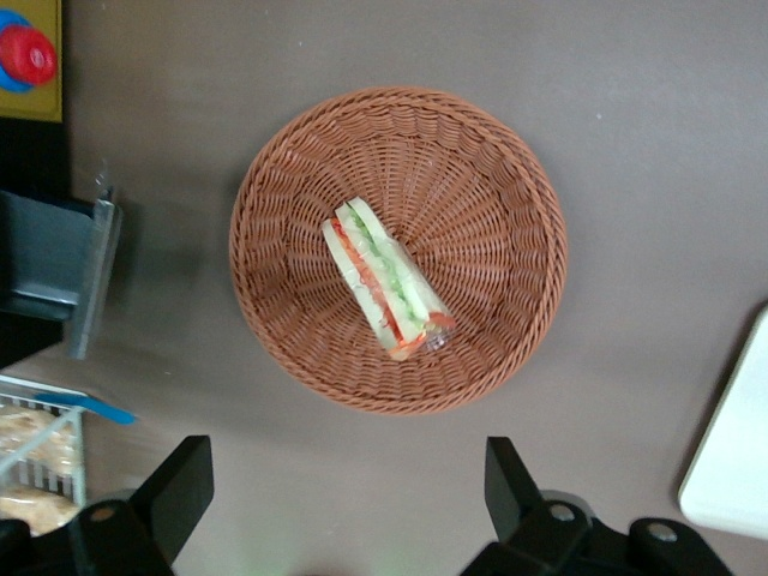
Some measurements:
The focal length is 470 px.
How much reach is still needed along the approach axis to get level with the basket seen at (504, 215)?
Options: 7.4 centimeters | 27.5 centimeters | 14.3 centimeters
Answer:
27.5 centimeters
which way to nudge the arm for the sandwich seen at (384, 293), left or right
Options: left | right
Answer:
right
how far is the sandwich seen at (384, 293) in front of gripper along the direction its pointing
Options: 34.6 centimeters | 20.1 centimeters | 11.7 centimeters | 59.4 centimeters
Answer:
20.1 centimeters
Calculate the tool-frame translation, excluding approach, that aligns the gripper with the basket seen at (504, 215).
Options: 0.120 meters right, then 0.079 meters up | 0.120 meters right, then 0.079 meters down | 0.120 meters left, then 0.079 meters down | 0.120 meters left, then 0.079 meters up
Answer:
0.120 meters right, then 0.079 meters up
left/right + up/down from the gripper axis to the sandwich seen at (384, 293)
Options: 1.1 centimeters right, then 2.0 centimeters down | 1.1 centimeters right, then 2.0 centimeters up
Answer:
1.1 centimeters right, then 2.0 centimeters up
